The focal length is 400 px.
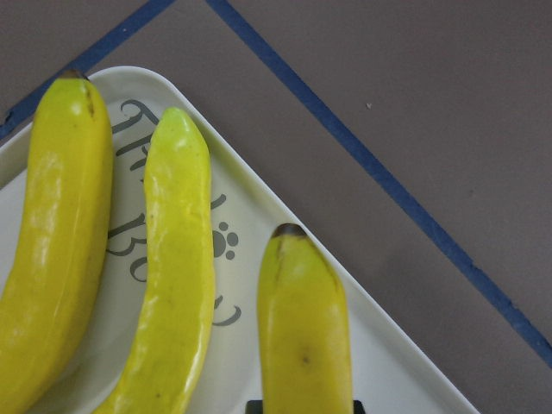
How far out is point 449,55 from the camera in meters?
0.244

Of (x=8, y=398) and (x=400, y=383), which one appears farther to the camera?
(x=400, y=383)

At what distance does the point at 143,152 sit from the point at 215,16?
91 millimetres

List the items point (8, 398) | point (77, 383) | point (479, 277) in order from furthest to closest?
point (479, 277) > point (77, 383) > point (8, 398)

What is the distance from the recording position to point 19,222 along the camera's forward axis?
0.213m

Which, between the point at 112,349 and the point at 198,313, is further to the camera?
the point at 112,349

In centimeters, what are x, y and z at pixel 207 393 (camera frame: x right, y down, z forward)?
(-3.6, 9.6, 21.0)

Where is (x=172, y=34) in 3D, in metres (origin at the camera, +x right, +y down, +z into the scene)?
(-0.060, -0.101, 0.232)

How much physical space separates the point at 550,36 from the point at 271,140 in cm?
19.0

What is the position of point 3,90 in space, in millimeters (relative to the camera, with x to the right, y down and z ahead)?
(-151, -66, 221)

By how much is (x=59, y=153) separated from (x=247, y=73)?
0.361 ft

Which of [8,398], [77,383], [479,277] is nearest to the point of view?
[8,398]

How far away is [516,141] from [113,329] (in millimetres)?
254

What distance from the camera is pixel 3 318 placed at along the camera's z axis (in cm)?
17.6

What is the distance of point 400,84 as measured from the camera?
239 mm

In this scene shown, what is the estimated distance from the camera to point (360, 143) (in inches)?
9.19

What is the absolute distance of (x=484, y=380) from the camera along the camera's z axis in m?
0.223

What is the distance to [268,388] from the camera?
130 millimetres

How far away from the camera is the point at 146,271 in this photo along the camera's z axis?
0.215 m

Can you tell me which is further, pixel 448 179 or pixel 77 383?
pixel 448 179

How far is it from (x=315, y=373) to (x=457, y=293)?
136mm

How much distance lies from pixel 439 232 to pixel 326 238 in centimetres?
6.6

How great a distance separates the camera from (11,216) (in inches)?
8.37
